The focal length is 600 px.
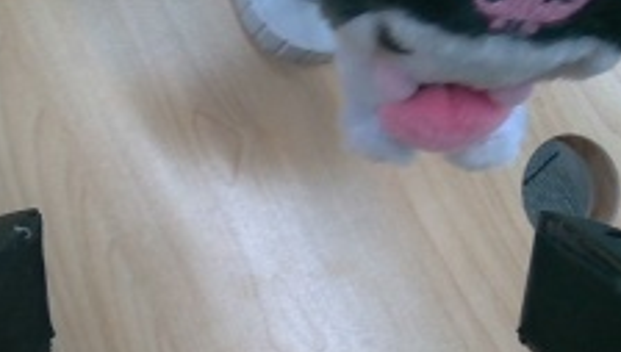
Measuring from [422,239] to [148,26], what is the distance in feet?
0.452

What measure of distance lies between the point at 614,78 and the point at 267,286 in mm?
183

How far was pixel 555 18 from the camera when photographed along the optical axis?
0.123m

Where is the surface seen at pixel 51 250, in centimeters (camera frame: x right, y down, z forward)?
(-9.3, 2.7, 20.6)

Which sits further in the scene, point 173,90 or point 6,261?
point 173,90

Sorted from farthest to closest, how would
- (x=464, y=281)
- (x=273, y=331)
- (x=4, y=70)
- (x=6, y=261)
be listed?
1. (x=464, y=281)
2. (x=273, y=331)
3. (x=4, y=70)
4. (x=6, y=261)

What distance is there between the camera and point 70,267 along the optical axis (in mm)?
207

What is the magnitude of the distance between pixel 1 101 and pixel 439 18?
0.156 meters

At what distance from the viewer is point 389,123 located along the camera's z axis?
15.4cm

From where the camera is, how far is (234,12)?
0.234m

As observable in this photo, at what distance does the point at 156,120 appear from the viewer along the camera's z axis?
221 mm

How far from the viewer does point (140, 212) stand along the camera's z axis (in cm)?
21.7

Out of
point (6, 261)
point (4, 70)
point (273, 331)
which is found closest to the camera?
point (6, 261)

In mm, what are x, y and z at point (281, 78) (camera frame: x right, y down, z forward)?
(-12, -38, 238)

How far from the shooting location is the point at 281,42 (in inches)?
9.06

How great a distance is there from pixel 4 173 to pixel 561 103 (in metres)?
0.232

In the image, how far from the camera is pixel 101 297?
0.689 feet

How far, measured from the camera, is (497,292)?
263 millimetres

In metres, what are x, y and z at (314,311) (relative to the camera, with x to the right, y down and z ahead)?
(0.001, 0.053, 0.236)

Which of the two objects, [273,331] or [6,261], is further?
[273,331]

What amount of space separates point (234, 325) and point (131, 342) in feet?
0.128

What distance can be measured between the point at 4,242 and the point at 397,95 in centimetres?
9.6

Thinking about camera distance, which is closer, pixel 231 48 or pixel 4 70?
pixel 4 70
